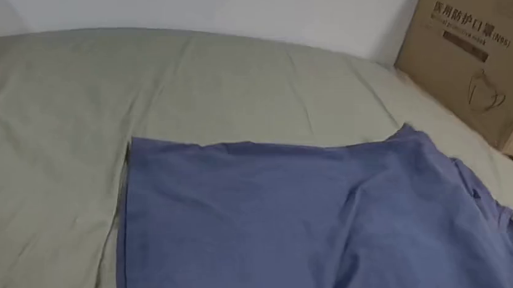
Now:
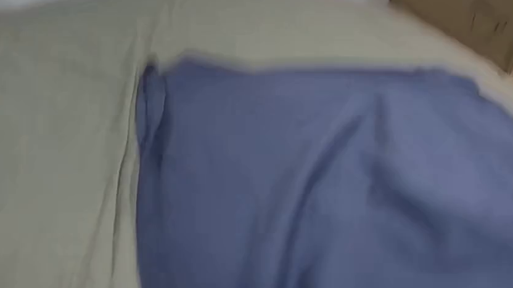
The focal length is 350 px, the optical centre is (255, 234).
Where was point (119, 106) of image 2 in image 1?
[112, 171]
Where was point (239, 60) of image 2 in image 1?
[230, 131]
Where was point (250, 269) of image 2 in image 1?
out of view
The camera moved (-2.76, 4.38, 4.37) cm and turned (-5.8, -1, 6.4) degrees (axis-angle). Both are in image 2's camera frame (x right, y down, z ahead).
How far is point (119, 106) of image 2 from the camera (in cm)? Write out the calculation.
In image 1: (112, 171)
Lens distortion: too large to triangulate
Depth ≈ 34.8 cm
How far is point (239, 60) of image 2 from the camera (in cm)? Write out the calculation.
In image 1: (230, 131)
Lens distortion: too large to triangulate
Depth ≈ 45.5 cm
